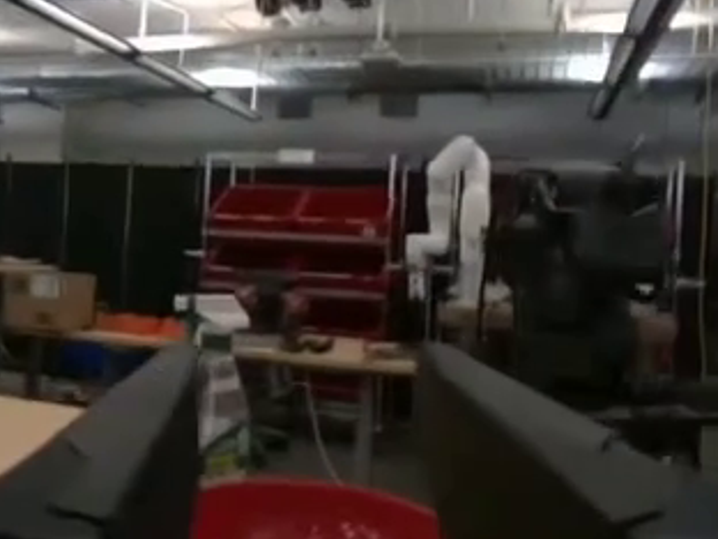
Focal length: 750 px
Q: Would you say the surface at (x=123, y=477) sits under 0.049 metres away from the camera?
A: no
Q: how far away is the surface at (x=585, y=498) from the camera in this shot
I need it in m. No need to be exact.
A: 0.07 metres
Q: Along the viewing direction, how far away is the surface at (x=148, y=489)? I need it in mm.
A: 67 millimetres
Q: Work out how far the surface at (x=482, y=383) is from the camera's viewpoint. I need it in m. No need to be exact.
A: 0.09 metres
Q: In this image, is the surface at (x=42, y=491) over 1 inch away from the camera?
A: yes
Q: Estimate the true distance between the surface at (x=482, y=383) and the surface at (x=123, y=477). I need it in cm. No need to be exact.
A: 5 centimetres
